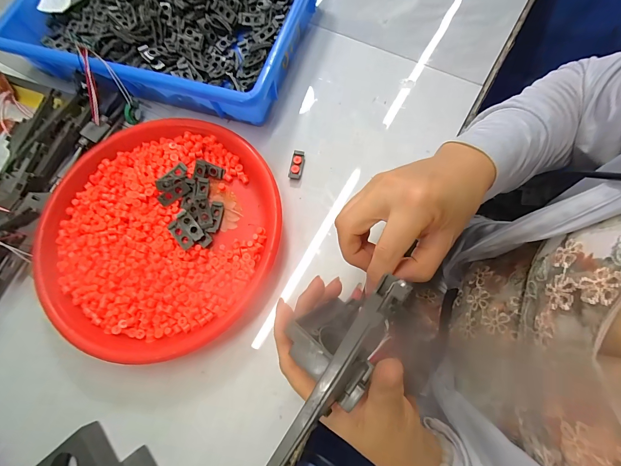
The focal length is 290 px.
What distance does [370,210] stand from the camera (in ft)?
0.649

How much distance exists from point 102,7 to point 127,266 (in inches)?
14.16

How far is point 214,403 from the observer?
0.929 ft

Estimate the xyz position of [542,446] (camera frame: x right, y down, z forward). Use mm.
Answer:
(152, 140, 191)

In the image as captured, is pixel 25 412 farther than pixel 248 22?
No

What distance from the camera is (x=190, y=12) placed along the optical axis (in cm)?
38.8

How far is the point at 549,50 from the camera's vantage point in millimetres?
746

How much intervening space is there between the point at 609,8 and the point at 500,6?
1.629 ft

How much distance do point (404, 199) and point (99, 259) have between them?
31.7 centimetres

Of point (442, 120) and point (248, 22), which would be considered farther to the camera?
point (248, 22)

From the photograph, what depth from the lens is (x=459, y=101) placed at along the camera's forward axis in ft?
1.182

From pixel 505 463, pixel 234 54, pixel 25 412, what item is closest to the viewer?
pixel 505 463

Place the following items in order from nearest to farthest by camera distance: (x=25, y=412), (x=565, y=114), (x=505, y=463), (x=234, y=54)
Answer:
(x=505, y=463), (x=565, y=114), (x=25, y=412), (x=234, y=54)

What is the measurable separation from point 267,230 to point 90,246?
19.3 centimetres

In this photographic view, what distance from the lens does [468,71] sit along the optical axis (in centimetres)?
37.1

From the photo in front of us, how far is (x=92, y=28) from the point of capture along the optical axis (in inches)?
15.11

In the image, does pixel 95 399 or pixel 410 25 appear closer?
pixel 95 399

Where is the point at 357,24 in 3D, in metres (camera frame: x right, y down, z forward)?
(0.065, -0.288, 0.405)

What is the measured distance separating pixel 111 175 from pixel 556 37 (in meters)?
1.008

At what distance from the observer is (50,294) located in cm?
29.6

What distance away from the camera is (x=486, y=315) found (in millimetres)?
287

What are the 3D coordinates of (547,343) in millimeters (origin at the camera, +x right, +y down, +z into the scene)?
(161, 75, 199)

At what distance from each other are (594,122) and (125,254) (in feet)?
1.510
